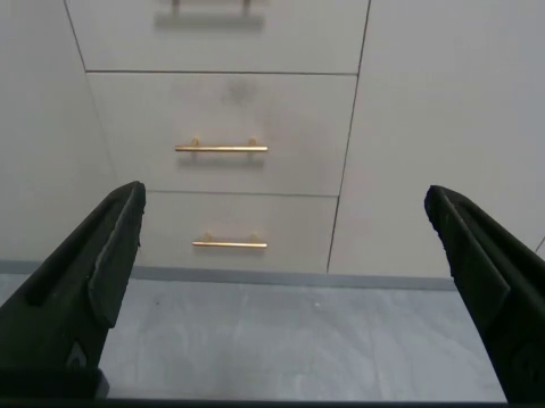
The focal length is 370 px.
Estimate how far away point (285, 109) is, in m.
0.59
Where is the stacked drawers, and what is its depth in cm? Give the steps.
Position in the image: (223, 130)
Endpoints: (106, 136), (346, 136)
Span in the image = 346 - 106 = 240 px
Real span: about 40.9 cm
Depth = focal length * real span / span in the image = 370 * 40.9 / 240 = 63.1 cm
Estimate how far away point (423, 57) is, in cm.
53.0
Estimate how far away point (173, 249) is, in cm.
83.8
